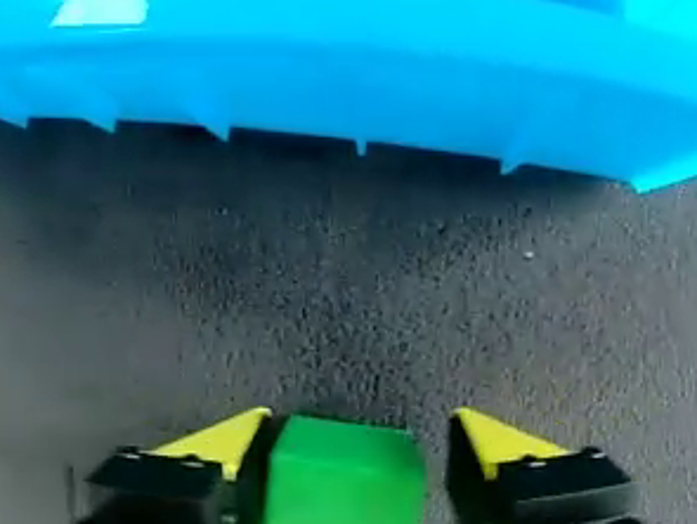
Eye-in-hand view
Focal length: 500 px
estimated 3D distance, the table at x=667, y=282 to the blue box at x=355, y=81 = 10 cm
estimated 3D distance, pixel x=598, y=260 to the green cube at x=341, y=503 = 8 cm
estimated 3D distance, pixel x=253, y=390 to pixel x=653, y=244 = 11 cm
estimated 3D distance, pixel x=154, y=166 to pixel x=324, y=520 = 10 cm
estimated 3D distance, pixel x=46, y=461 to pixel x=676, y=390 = 18 cm
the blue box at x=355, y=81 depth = 8 cm
